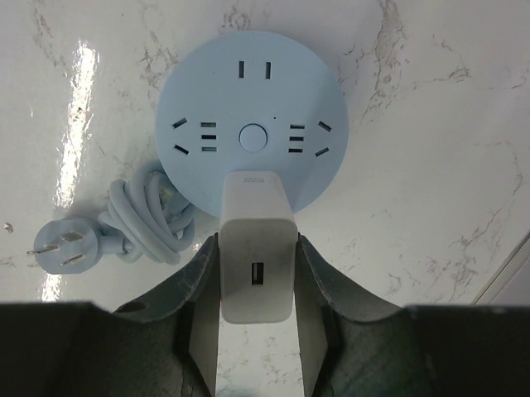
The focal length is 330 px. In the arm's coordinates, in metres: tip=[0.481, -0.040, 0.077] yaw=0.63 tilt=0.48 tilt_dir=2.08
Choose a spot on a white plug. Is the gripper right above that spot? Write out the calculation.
White plug: pixel (258, 231)
Going straight down, the gripper lands at: (259, 244)
Error right in the image ≈ -0.001 m
Error up in the image ≈ 0.014 m
Image right, in the arm's axes = (cos(yaw), sin(yaw)) = (cos(0.63), sin(0.63)) = (0.808, 0.589)
Image up, in the arm's axes = (-sin(yaw), cos(yaw)) = (-0.589, 0.808)
Move = error right × image right + error up × image up = -0.001 × (0.808, 0.589) + 0.014 × (-0.589, 0.808) = (-0.009, 0.011) m
Goal = tip + move = (0.481, -0.040) + (-0.009, 0.011) = (0.472, -0.029) m
Distance to move = √((-0.009)² + 0.011²) = 0.014 m
Lined up (within 0.02 m)? 0.014 < 0.02, so yes
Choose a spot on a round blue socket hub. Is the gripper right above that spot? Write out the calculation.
Round blue socket hub: pixel (252, 102)
Going straight down, the gripper lands at: (259, 244)
Error right in the image ≈ 0.000 m
Error up in the image ≈ 0.059 m
Image right, in the arm's axes = (cos(yaw), sin(yaw)) = (cos(0.63), sin(0.63)) = (0.808, 0.589)
Image up, in the arm's axes = (-sin(yaw), cos(yaw)) = (-0.589, 0.808)
Move = error right × image right + error up × image up = 0.000 × (0.808, 0.589) + 0.059 × (-0.589, 0.808) = (-0.035, 0.048) m
Goal = tip + move = (0.481, -0.040) + (-0.035, 0.048) = (0.446, 0.008) m
Distance to move = √((-0.035)² + 0.048²) = 0.059 m
Lined up (within 0.02 m)? 0.059 ≥ 0.02, so no
